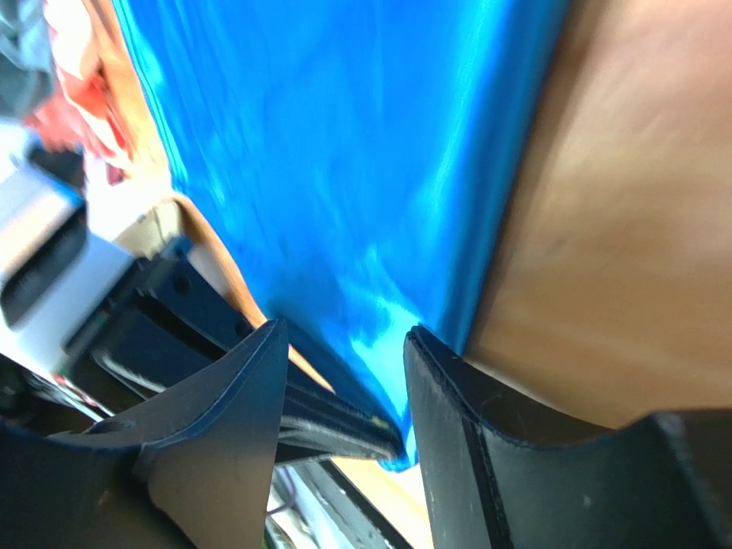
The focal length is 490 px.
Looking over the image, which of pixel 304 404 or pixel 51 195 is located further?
pixel 304 404

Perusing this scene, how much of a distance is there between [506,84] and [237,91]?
126 millimetres

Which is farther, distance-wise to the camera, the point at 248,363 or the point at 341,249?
the point at 341,249

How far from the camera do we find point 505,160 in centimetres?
8.9

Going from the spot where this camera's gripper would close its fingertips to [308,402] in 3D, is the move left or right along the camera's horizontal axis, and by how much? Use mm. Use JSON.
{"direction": "left", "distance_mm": 19}

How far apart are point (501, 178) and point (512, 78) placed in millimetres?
19

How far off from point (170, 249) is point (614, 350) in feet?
0.595

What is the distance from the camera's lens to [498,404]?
3.27 inches

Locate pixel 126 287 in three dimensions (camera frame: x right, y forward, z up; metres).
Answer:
(-0.096, 0.194, -0.005)

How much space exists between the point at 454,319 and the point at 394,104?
55 mm

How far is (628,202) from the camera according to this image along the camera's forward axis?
0.074 metres

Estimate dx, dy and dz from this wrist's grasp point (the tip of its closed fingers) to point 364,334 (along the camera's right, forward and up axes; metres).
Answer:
(0.004, 0.040, -0.006)

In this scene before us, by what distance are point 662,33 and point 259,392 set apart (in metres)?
0.094

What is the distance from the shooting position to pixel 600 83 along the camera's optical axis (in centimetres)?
6.8

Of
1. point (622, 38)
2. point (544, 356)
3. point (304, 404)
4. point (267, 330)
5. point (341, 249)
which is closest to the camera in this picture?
point (622, 38)

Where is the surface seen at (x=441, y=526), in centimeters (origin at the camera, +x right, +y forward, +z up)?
(1.7, 11.0, -5.6)

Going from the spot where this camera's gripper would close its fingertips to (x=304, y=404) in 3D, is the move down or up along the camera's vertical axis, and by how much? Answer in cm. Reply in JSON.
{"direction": "down", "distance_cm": 3.7}

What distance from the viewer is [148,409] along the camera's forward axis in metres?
0.082

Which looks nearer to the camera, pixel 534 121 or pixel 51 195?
pixel 534 121

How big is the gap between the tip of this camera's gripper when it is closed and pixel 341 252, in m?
0.033

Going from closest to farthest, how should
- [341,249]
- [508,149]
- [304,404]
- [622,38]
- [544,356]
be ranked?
[622,38]
[508,149]
[544,356]
[341,249]
[304,404]

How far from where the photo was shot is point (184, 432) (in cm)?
6.6

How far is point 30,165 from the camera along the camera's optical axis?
0.152 metres

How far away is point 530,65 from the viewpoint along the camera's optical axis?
0.248 ft

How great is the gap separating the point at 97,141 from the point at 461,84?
0.669 metres

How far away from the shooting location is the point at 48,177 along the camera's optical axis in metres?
0.153

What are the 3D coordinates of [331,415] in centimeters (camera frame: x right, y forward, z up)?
(-1.5, 20.4, -5.9)
